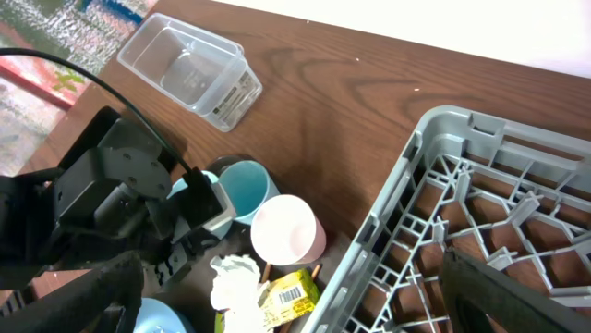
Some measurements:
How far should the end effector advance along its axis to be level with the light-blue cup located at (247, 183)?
roughly 27.9 centimetres

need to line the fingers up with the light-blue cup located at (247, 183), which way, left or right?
left

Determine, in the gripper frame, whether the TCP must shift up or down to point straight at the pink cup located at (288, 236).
down

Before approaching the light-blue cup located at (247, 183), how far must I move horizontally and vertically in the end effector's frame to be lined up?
left by 6.2 centimetres; down by 11.6 centimetres

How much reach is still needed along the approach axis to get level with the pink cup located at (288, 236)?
roughly 20.4 centimetres

